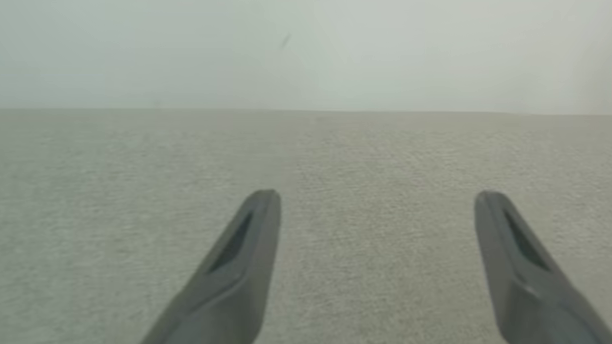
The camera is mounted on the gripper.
From the camera's point of view, which is nearer: the spot at pixel (263, 203) or the spot at pixel (379, 228)?
A) the spot at pixel (379, 228) B) the spot at pixel (263, 203)
Answer:
B
From the camera's point of view, which is nearer: the spot at pixel (408, 24) or the spot at pixel (466, 280)?
A) the spot at pixel (408, 24) B) the spot at pixel (466, 280)
Answer:
B
From the camera's point of view, which is nearer: the spot at pixel (510, 37) or the spot at pixel (493, 205)?
A) the spot at pixel (493, 205) B) the spot at pixel (510, 37)
Answer:
A
